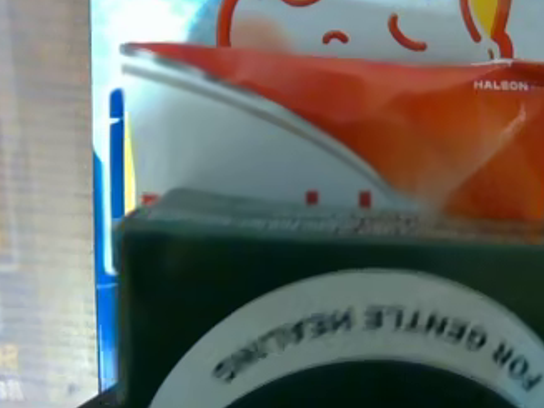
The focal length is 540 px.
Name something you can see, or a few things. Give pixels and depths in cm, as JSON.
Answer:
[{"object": "dark green Zam-Buk box", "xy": [365, 340], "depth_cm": 6.3}, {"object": "orange packet", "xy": [381, 109], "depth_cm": 8.3}]

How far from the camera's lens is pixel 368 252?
6.2cm

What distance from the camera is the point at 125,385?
0.068 m

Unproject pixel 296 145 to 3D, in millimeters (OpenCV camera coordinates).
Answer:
(4, -9, 85)

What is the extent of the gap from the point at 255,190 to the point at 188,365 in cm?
3.0

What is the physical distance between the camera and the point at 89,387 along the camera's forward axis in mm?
168

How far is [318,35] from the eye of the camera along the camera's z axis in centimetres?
10.8

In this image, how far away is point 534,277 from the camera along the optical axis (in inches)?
2.41

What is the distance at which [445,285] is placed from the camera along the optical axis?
0.062 metres

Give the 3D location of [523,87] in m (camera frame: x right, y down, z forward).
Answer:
(0.039, -0.018, 0.080)

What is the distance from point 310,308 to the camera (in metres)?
0.064

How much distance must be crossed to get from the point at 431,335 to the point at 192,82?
0.052 meters

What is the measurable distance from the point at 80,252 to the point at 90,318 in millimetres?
20

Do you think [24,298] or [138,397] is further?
[24,298]

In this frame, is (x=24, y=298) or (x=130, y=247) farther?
(x=24, y=298)

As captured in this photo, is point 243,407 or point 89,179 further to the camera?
point 89,179

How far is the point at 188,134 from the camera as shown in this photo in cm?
8.8

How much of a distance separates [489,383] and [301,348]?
2.4cm
